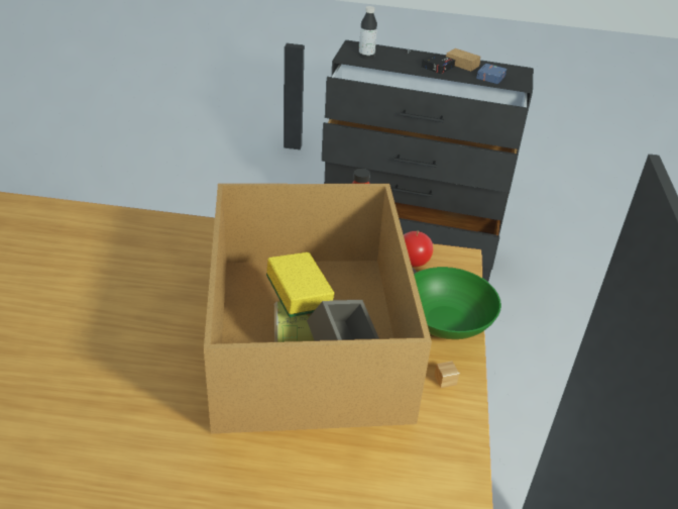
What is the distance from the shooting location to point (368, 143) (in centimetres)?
246.0

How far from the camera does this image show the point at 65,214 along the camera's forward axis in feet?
4.72

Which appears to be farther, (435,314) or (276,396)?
(435,314)

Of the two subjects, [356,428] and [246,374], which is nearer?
[246,374]

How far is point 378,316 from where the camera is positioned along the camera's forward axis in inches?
48.99

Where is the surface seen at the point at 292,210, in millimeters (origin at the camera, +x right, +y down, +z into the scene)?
(-83, -78, 1283)

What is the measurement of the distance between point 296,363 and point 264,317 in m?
0.28

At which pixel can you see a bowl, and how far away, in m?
[456, 302], 1.279 m

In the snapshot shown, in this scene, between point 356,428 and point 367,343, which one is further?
point 356,428

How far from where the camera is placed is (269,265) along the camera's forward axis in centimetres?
116.6

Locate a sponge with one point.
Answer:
(298, 283)

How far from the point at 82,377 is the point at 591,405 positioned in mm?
954

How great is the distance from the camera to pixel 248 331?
1.20 m

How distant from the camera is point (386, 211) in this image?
125.7 centimetres

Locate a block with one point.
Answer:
[446,374]

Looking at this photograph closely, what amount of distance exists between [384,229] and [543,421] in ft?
4.21

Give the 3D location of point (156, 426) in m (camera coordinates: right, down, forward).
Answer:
(-0.260, 0.246, 1.040)

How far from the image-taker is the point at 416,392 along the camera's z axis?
1020 millimetres

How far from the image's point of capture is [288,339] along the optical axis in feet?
3.72

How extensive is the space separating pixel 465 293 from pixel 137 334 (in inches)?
22.29
